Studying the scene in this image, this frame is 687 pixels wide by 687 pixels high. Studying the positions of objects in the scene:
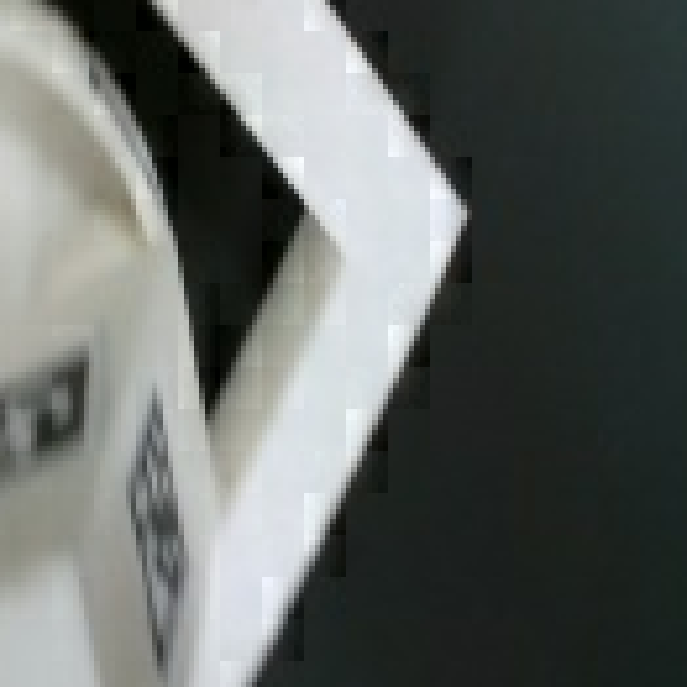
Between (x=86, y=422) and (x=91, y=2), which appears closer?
(x=86, y=422)

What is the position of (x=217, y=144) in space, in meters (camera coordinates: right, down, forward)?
(-0.029, -0.026, 0.190)

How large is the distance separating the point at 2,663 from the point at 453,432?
0.484 ft

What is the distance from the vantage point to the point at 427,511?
0.739ft

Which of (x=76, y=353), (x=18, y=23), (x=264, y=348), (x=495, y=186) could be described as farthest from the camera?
(x=495, y=186)

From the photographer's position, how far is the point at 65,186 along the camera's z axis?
17.5 centimetres

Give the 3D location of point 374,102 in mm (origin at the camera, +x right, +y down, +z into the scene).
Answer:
(6, -27, 168)

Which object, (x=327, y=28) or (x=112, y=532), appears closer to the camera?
(x=112, y=532)

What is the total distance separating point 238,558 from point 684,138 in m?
0.134

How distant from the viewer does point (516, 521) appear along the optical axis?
234 millimetres

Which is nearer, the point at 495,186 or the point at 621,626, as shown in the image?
the point at 495,186

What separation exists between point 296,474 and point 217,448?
2.2 cm

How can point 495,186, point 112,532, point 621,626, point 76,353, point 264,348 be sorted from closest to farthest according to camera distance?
1. point 112,532
2. point 76,353
3. point 264,348
4. point 495,186
5. point 621,626

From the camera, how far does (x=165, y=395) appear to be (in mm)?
136

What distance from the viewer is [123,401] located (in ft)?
0.376

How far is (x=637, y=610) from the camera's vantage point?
0.829ft

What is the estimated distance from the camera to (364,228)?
173mm

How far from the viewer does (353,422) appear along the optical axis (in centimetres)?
18.0

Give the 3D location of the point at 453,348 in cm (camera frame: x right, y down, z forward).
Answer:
(2.8, 0.1, 21.8)

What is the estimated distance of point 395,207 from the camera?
174 mm

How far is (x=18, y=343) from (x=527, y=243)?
132 millimetres

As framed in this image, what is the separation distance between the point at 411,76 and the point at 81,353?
10.1cm

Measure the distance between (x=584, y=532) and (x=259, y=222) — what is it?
0.359ft
